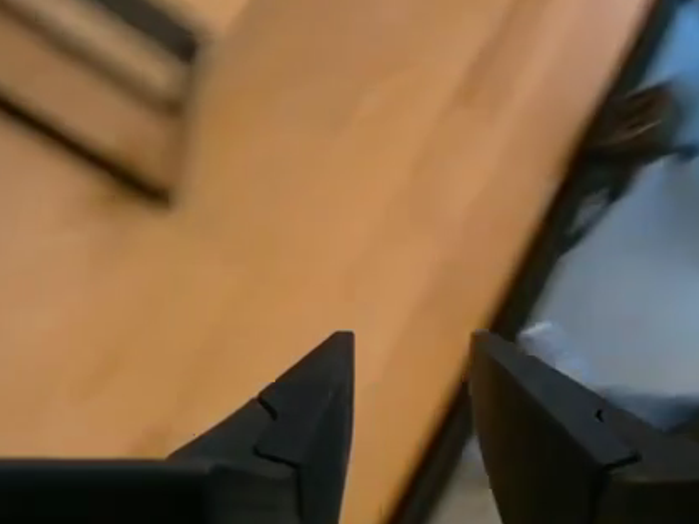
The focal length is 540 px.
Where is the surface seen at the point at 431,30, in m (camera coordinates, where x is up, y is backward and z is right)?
(0.149, -0.346, 0.053)

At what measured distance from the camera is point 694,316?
1.517m

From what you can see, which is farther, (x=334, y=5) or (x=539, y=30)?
(x=539, y=30)

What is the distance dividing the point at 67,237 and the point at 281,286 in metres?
0.109

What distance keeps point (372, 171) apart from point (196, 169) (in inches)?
4.04

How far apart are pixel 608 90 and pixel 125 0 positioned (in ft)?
1.084

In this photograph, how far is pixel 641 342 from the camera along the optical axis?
4.735 feet

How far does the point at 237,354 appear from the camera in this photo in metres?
0.291

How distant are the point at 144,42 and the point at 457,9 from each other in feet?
0.656

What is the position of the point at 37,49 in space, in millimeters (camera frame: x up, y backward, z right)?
(105, -267, -154)

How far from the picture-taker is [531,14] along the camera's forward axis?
37.5 cm

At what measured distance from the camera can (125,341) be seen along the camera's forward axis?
27.2 centimetres

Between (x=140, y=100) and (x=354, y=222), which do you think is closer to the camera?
(x=140, y=100)

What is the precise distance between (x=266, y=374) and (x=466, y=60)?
23.7cm

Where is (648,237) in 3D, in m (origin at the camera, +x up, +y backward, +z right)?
(0.067, -1.482, 0.834)

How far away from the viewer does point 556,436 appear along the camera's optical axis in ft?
0.220

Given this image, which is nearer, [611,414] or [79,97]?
[611,414]

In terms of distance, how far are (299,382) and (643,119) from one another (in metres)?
0.359

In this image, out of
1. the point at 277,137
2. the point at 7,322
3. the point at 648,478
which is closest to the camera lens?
the point at 648,478

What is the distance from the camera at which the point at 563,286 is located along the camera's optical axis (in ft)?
1.262

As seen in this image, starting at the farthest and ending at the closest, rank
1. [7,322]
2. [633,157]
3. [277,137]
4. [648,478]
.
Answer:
[633,157] → [277,137] → [7,322] → [648,478]

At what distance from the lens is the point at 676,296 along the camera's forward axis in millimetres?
1500

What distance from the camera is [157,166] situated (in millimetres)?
283
